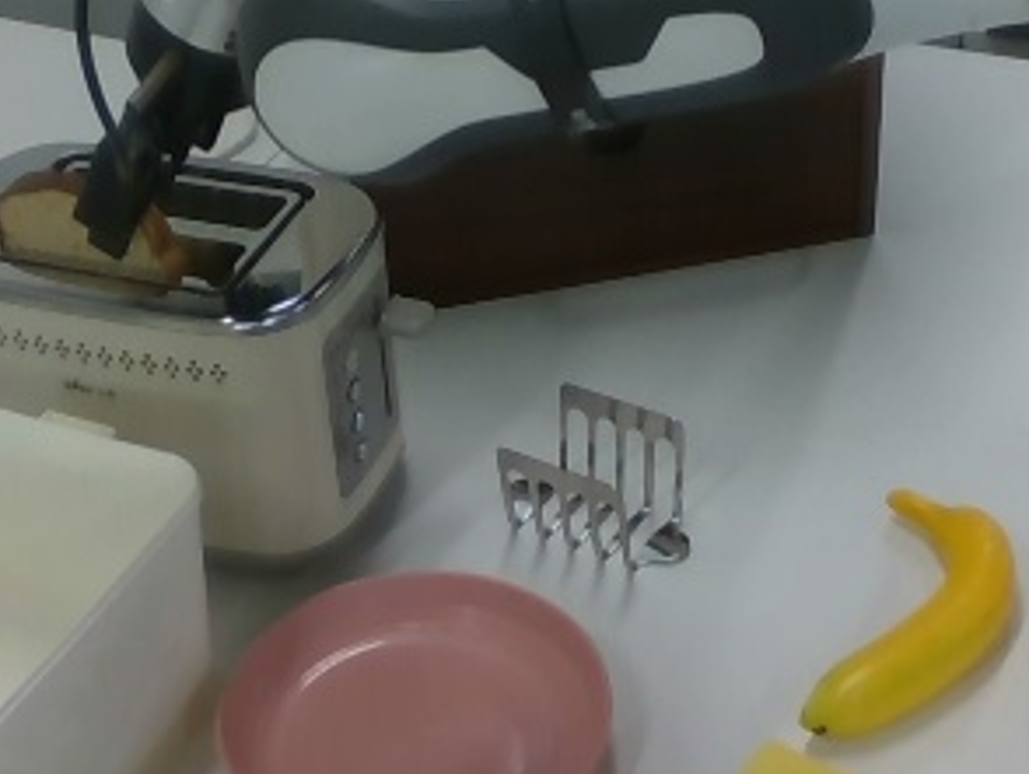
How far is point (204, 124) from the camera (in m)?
1.05
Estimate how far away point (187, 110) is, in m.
1.02
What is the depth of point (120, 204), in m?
1.03
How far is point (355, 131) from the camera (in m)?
0.83
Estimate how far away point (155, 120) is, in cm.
103.0
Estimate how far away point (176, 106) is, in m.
1.02
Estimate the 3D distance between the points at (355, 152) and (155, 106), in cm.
21.0
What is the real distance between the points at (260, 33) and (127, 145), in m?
0.20
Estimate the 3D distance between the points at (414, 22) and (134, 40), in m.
0.25
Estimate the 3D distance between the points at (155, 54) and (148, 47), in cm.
0.6
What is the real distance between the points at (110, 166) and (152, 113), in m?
0.03
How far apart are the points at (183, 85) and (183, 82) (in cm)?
0.2
